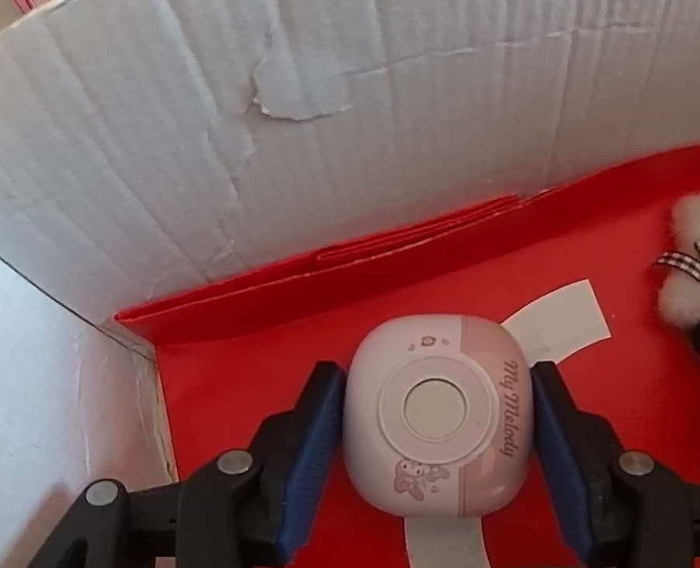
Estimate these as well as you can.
- how far between the surface at (642, 108) and the white corrugated cardboard box at (434, 44)
I need it in centimeters.
- Looks like 6.1 centimeters.
- Give the 3D distance separating the surface at (693, 103) and the surface at (235, 327). I need it in centimeters.
- That's roughly 14.4 centimeters.
- What is the distance between the camera and the white corrugated cardboard box at (434, 44)? I need it in centimeters.
- It's 7.5 centimeters away.
- The surface at (98, 469) — depth? I need it in centimeters.
- The camera is 10.0 centimeters from the surface at (98, 469).
- How far is the surface at (118, 174) from me, looking through this camera? I need it in centimeters.
- Close to 8.2 centimeters.
- What's the camera's distance to the surface at (696, 238)? I need it in centimeters.
- Roughly 11.4 centimeters from the viewpoint.
